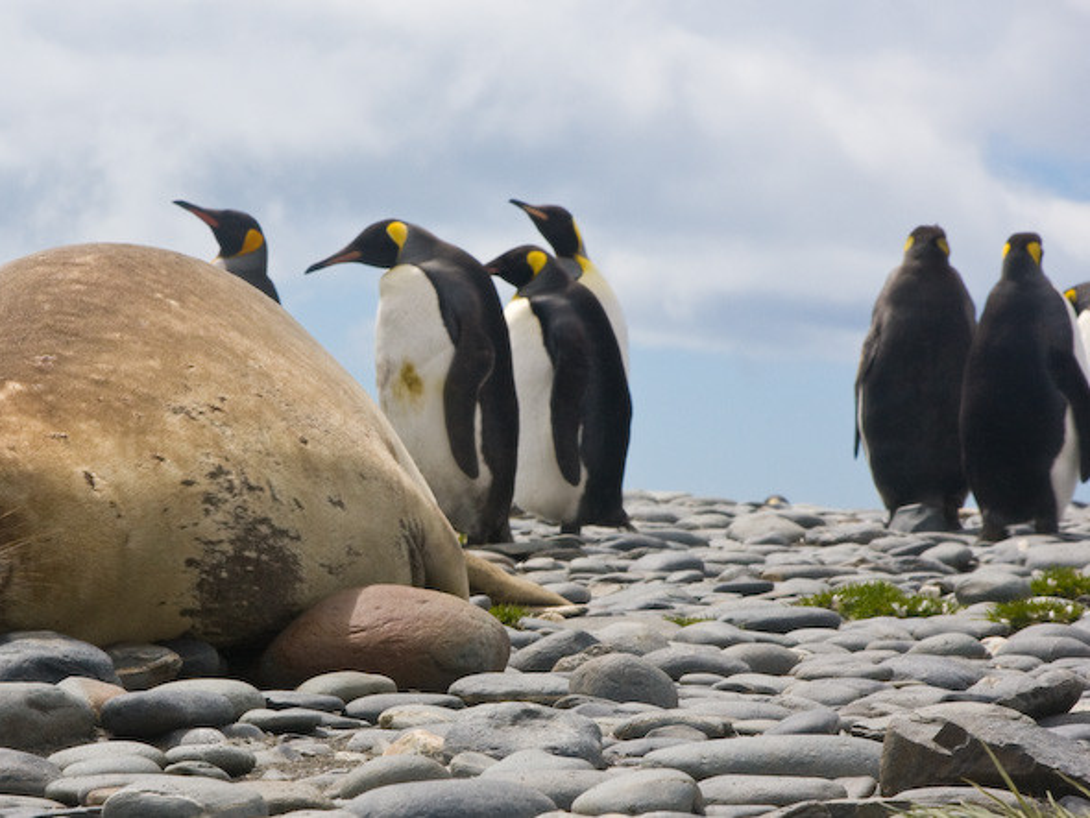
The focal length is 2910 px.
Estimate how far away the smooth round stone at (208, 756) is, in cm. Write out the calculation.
Edge pixels: (169, 749), (256, 767)
Real size ~ 20.3 cm
Size in pixels = sqrt((256 - 169)**2 + (767 - 749)**2) = 89 px
Distance from the camera = focal length * real size / size in pixels = 2910 * 20.3 / 89 = 663.7 cm
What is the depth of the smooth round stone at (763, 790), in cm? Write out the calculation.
Edge pixels: (700, 789), (845, 792)
Real size ~ 31.4 cm
Size in pixels = sqrt((845 - 700)**2 + (792 - 789)**2) = 145 px
Distance from the camera = focal length * real size / size in pixels = 2910 * 31.4 / 145 = 630.2 cm
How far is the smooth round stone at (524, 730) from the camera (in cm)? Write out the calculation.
Edge pixels: (447, 725), (603, 737)
Real size ~ 38.5 cm
Size in pixels = sqrt((603 - 447)**2 + (737 - 725)**2) = 156 px
Distance from the camera = focal length * real size / size in pixels = 2910 * 38.5 / 156 = 718.2 cm
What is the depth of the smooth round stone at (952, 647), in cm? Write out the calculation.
Edge pixels: (910, 648), (988, 654)
Real size ~ 31.1 cm
Size in pixels = sqrt((988 - 910)**2 + (654 - 648)**2) = 78 px
Distance from the camera = focal length * real size / size in pixels = 2910 * 31.1 / 78 = 1160.3 cm
